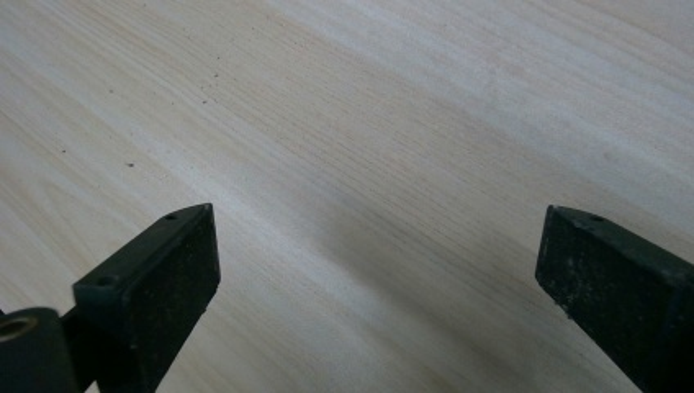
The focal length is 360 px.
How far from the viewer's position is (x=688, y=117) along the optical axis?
0.12 meters

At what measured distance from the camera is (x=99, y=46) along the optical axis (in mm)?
181

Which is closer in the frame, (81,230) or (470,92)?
(470,92)

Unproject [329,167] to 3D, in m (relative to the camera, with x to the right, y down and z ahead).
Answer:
(-0.007, -0.012, 0.146)

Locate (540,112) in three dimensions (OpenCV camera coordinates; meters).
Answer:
(0.069, -0.030, 0.126)

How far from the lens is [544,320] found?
124 mm

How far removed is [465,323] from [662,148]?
0.289ft

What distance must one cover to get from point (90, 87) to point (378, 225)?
0.16 meters

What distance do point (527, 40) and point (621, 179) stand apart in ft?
0.19

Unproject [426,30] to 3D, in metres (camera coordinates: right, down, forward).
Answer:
(0.031, -0.065, 0.138)

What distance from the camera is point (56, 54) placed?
18.8 centimetres

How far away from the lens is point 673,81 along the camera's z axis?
116 millimetres

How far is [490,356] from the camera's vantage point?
128 mm

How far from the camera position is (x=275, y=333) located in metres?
0.15

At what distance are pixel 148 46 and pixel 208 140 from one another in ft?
0.20

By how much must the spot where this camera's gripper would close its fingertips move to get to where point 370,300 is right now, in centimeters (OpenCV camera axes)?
(0.1, 3.5, 2.8)

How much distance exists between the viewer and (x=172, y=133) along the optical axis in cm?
16.7

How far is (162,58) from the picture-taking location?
0.558 ft

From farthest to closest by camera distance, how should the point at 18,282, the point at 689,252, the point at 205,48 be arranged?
the point at 18,282 > the point at 205,48 > the point at 689,252

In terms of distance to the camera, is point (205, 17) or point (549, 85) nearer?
point (549, 85)

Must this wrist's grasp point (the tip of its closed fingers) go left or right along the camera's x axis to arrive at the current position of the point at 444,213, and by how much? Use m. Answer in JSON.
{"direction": "right", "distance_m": 0.028}

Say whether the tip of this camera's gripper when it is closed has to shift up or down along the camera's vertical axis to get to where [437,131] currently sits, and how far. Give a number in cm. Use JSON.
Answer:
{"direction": "up", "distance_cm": 3.1}

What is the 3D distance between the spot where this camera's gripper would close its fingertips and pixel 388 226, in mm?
29

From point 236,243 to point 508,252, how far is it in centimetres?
11.0

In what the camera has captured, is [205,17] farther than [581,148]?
Yes

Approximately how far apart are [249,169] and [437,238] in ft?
0.28

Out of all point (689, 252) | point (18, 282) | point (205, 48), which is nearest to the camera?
point (689, 252)
